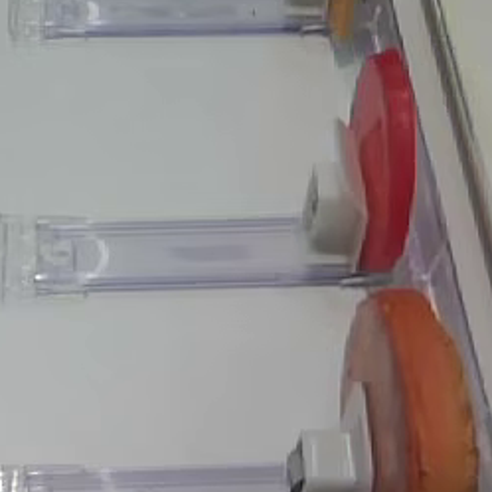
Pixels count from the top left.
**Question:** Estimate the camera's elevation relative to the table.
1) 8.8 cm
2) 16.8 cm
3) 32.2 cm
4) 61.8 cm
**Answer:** 3) 32.2 cm

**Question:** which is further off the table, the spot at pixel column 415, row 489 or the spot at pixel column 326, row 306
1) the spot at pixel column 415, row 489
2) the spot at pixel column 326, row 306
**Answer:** 1) the spot at pixel column 415, row 489

